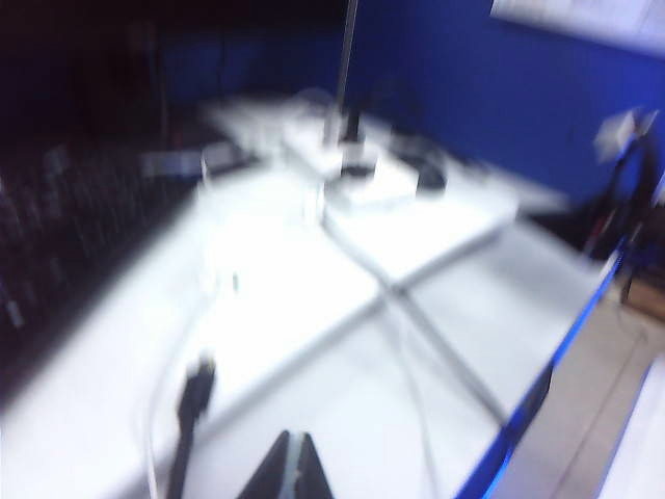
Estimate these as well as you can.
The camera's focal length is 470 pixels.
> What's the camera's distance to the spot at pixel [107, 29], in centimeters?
45.1 cm.
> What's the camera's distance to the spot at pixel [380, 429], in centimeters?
31.2 cm.
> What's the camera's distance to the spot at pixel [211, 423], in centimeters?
28.8 cm.
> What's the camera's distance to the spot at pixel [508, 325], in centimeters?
41.3 cm.
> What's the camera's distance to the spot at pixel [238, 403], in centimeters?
30.3 cm.
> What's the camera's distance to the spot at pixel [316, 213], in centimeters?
47.5 cm.
